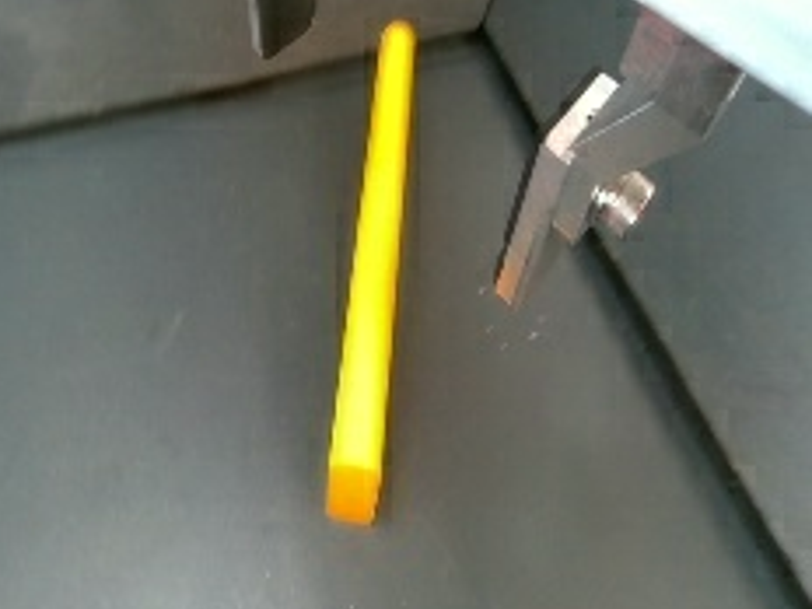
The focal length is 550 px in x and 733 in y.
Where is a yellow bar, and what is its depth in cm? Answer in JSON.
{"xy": [358, 425], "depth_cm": 15.4}
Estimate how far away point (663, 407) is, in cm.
20.5
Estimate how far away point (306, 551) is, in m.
0.175
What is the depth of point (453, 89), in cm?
28.1
